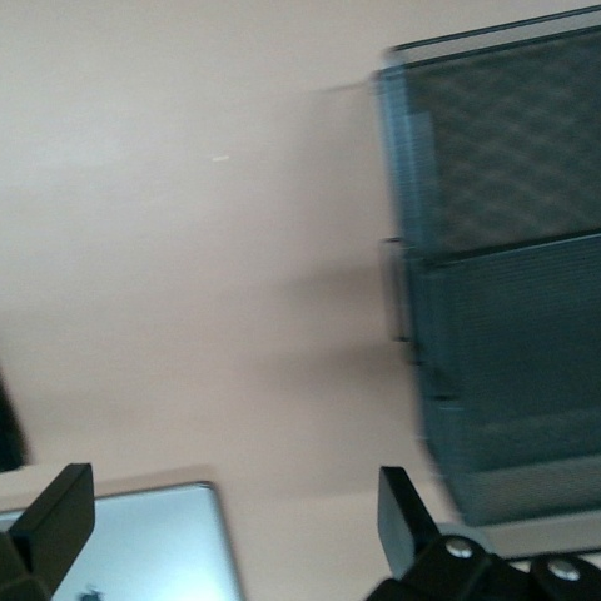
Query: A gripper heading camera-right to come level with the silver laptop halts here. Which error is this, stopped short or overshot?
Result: Overshot.
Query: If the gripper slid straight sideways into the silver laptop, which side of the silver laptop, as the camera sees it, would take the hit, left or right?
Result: Right.
